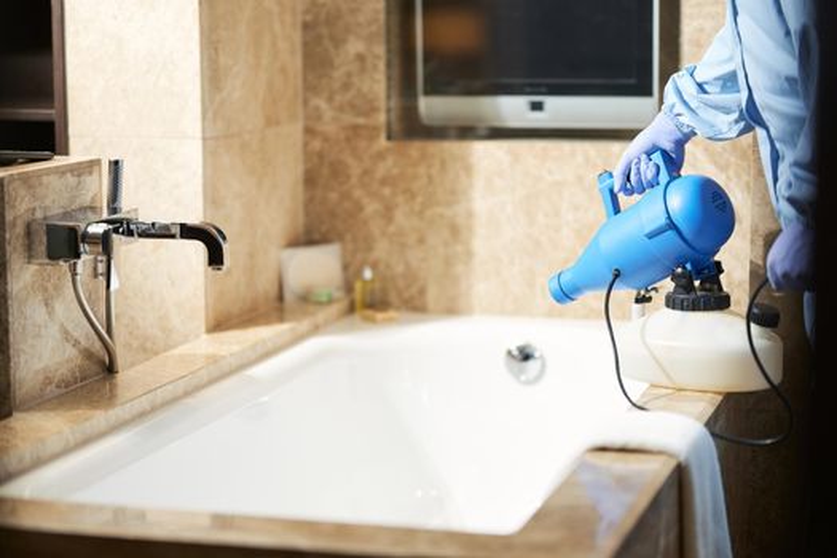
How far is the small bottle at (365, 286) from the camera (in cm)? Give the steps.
Endpoints: (365, 265), (362, 311)
Actual span ≈ 10.2 cm
Span in pixels = √((365 − 362)² + (311 − 265)²) = 46 px
Focal length ≈ 1490 px
Depth = focal length × actual span ÷ span in pixels = 1490 × 10.2 ÷ 46 = 330.4 cm
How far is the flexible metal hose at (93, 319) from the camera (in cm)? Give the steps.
Endpoints: (70, 261), (116, 373)
Actual span ≈ 20.1 cm
Span in pixels = √((116 − 70)² + (373 − 261)²) = 121 px
Depth = focal length × actual span ÷ span in pixels = 1490 × 20.1 ÷ 121 = 247.5 cm
